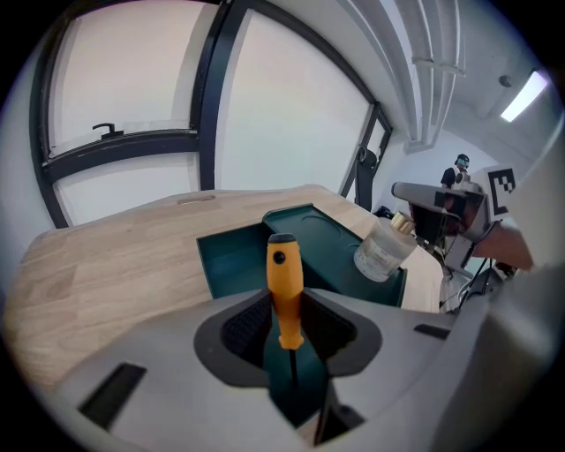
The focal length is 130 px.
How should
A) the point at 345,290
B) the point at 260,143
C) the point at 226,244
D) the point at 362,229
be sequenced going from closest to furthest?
the point at 345,290
the point at 226,244
the point at 362,229
the point at 260,143

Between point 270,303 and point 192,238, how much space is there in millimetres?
221

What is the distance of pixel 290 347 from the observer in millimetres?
103

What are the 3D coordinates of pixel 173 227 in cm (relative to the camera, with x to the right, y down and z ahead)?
(-23.8, 0.2, 24.6)

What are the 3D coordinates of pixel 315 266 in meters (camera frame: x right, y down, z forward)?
(0.041, 0.049, 0.159)

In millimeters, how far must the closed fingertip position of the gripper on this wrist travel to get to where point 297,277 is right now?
15

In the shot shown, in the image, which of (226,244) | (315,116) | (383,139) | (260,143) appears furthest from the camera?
(383,139)

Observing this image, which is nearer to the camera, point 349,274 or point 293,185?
point 349,274

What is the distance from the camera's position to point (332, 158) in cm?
121.2

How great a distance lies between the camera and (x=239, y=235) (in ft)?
0.699

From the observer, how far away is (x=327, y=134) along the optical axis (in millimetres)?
983

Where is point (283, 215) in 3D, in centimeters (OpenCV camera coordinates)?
(0.3, -1.9, 24.3)

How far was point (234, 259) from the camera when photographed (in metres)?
0.214

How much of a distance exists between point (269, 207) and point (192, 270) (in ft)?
0.912

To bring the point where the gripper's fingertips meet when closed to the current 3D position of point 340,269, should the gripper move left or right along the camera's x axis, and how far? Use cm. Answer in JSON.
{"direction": "right", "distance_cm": 6.7}

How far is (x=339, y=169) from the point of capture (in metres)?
1.398

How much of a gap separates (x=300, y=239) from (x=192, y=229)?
0.758ft

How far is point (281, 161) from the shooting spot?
0.892m

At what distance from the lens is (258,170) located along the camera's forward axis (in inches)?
32.82

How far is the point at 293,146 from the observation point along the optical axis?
874 millimetres

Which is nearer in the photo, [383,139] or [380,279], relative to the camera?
[380,279]

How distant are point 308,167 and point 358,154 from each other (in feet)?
1.417

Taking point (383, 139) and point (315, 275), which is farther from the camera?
point (383, 139)

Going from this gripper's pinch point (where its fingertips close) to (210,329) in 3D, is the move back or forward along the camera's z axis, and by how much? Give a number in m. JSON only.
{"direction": "back", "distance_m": 0.060}

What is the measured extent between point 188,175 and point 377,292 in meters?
0.814

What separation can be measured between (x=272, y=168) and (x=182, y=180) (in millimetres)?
570

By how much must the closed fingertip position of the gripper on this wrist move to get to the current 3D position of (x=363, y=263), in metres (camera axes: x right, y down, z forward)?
(0.099, -0.004, 0.047)
